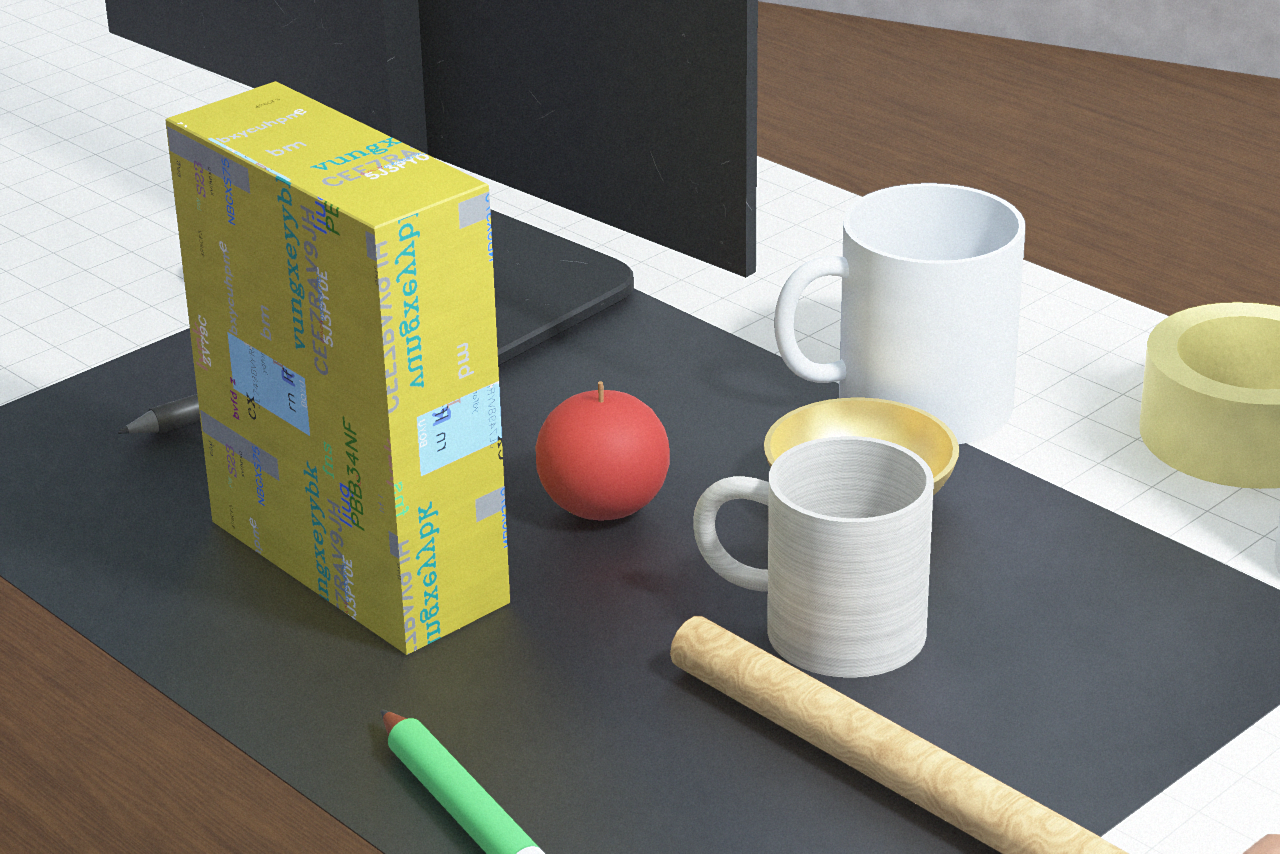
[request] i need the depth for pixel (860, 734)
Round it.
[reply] 110 centimetres from the camera.
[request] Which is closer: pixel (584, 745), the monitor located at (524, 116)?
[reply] That's pixel (584, 745).
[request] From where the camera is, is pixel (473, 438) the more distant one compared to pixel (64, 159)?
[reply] No
